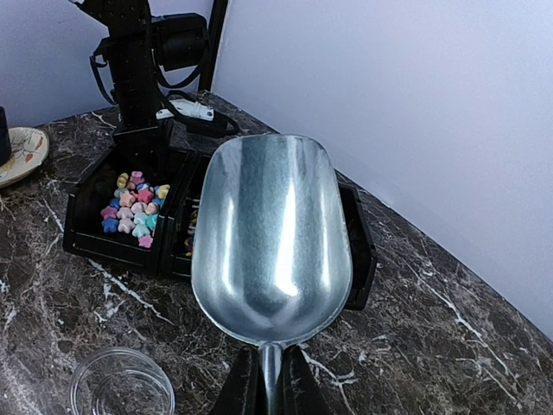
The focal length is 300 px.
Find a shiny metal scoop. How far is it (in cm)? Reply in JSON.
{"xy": [271, 259], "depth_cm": 11.6}
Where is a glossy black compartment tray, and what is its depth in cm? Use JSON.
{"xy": [85, 239], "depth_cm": 27.6}
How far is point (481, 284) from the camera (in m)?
0.459
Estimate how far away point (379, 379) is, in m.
0.289
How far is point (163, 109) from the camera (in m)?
0.339
